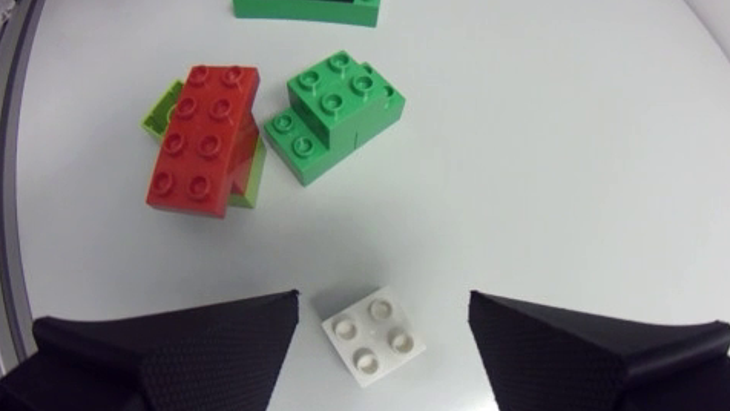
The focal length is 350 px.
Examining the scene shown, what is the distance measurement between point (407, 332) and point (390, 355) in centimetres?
1.2

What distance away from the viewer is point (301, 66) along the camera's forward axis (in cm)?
19.2

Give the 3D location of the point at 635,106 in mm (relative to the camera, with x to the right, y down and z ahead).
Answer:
(217, -82, 212)

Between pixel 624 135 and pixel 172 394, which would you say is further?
pixel 624 135

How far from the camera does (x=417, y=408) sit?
0.141 m

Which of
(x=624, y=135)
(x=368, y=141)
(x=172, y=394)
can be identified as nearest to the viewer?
(x=172, y=394)

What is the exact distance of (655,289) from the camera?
16.7 cm

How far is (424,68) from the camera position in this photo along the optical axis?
0.198 metres

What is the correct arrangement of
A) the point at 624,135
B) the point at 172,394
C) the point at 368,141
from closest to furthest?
1. the point at 172,394
2. the point at 368,141
3. the point at 624,135

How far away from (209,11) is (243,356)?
0.231m

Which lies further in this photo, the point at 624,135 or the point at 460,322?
the point at 624,135

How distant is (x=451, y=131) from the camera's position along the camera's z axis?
0.186 metres

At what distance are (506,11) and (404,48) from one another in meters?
0.103

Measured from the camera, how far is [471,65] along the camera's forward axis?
0.203 meters

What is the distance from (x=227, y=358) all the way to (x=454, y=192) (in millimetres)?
138

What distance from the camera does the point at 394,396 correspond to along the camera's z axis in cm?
14.3

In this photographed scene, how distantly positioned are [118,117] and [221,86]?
106 millimetres

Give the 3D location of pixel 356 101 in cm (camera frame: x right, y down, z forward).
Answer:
(-0.4, -4.4, 14.4)

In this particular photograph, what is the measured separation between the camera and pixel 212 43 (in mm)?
194

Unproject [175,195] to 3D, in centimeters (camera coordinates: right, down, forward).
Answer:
(-6.9, -0.4, 11.4)

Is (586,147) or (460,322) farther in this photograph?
(586,147)

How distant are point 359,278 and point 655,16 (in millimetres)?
468

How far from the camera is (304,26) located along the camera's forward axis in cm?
20.2
